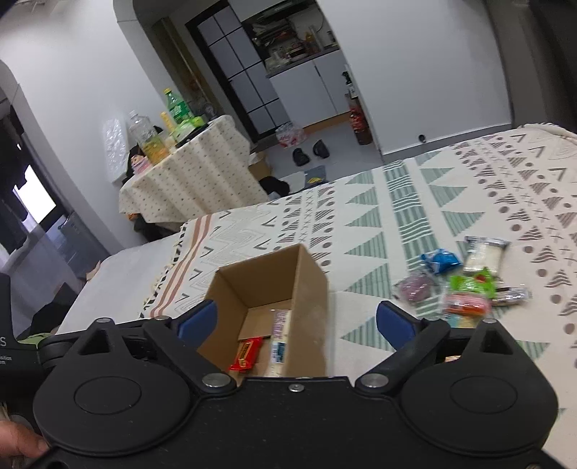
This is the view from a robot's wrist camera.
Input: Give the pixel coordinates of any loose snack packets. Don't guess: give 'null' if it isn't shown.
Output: (465,285)
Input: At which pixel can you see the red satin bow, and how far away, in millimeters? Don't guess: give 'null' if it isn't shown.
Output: null
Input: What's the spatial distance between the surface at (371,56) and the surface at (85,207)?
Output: 1931 mm
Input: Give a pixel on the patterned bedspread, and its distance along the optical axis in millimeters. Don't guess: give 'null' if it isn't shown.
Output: (415,202), 470 mm
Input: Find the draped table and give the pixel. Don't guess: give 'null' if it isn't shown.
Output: (191,173)
